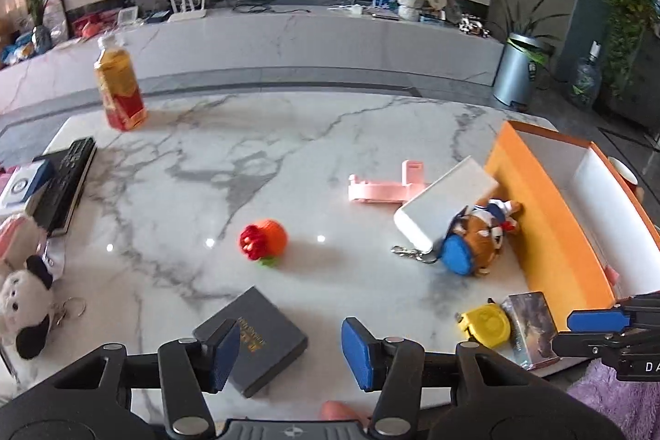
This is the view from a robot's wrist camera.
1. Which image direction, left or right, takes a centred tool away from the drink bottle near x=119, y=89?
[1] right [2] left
1
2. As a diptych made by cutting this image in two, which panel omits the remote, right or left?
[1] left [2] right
2
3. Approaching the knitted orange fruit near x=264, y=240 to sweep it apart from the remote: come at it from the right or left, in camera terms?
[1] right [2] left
2
